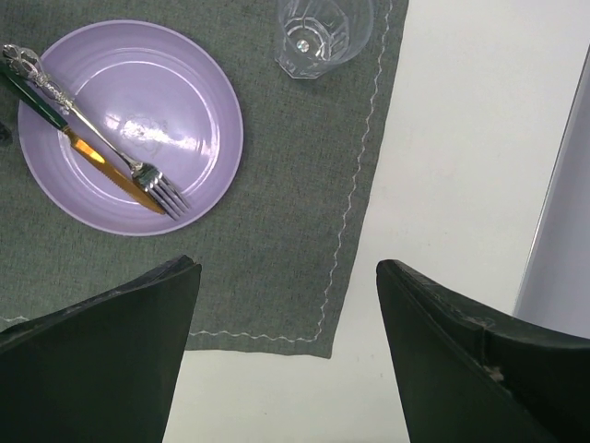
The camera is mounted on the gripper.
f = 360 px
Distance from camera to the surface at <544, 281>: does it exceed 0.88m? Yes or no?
no
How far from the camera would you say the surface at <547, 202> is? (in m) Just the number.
0.47
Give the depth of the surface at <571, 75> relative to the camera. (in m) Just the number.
0.46
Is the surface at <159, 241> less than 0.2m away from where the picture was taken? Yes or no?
no
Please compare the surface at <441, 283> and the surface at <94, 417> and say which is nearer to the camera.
surface at <94, 417>
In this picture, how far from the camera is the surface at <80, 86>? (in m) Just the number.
0.34
